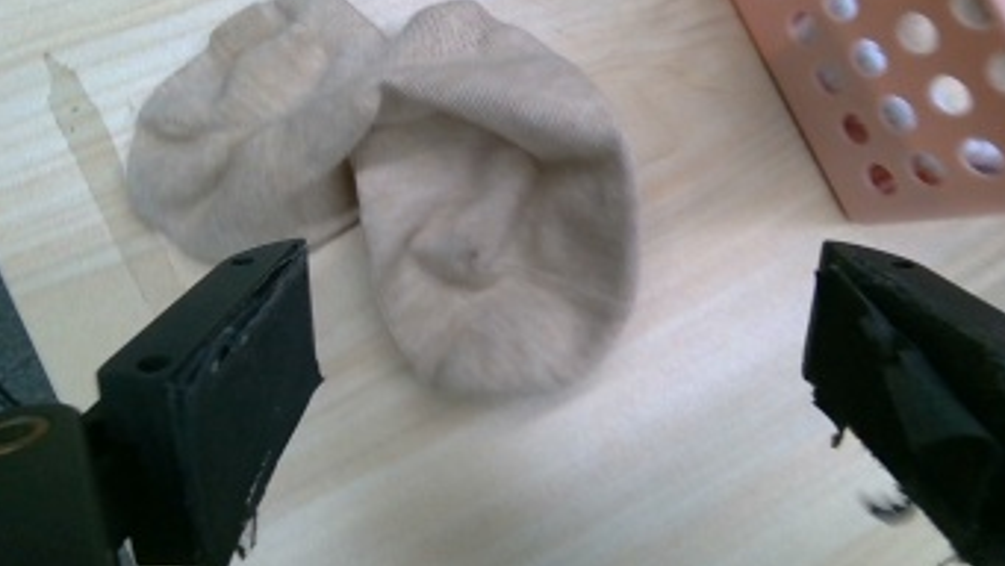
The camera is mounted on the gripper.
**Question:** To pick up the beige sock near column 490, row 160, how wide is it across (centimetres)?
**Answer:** roughly 6.6 cm

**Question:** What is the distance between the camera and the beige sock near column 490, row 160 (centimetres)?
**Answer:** roughly 15.7 cm

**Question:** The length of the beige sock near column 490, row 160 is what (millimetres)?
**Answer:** roughly 96 mm

